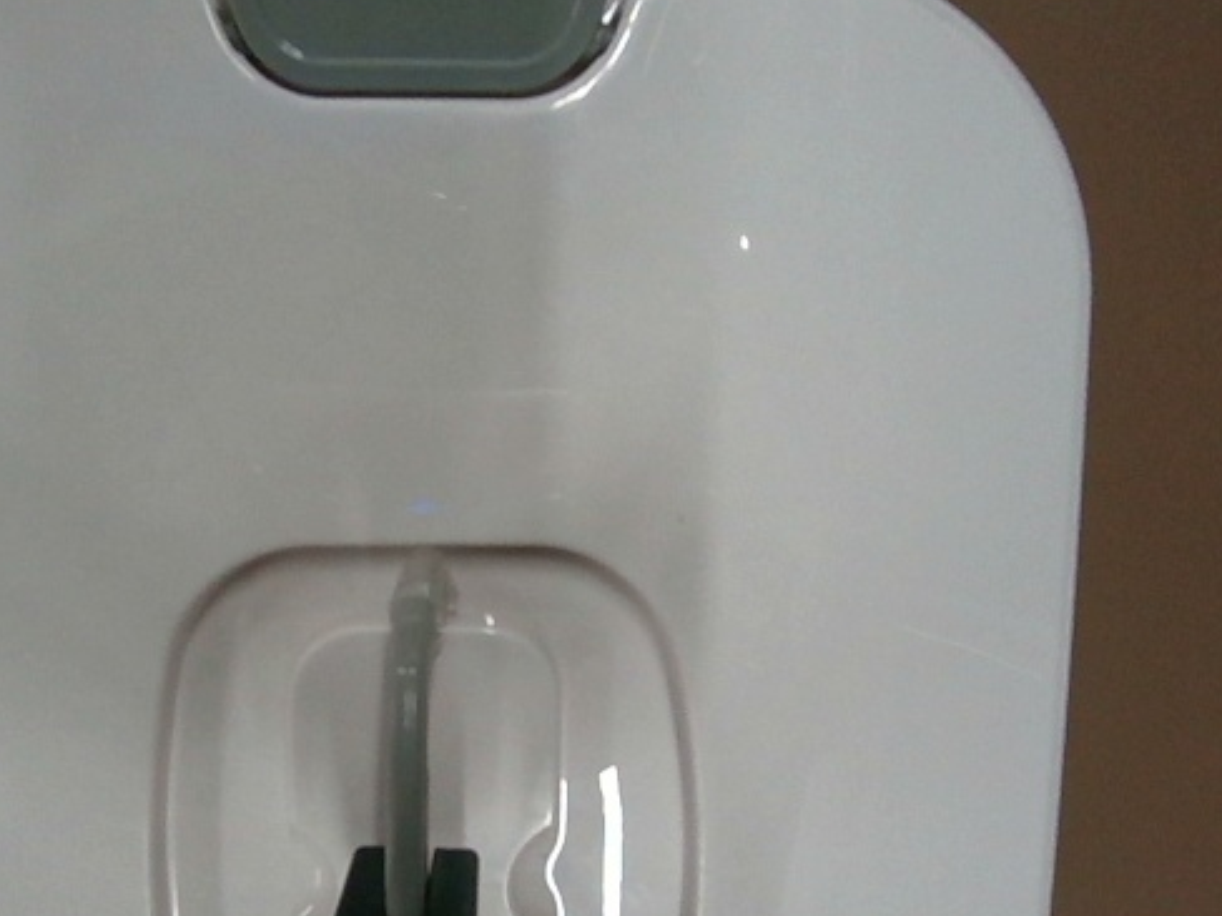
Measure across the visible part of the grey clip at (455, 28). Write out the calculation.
Physical size ≈ 6.3 cm
Edge pixels: (224, 28), (613, 28)
Size in pixels = 613 - 224 = 389 px
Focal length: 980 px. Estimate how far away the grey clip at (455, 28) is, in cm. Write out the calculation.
Depth = focal length * physical size / size in pixels = 980 * 6.3 / 389 = 15.9 cm
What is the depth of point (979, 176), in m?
0.160
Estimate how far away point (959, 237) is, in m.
0.161
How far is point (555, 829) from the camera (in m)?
0.177
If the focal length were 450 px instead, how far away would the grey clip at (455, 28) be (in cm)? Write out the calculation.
Depth = focal length * physical size / size in pixels = 450 * 6.3 / 389 = 7.3 cm
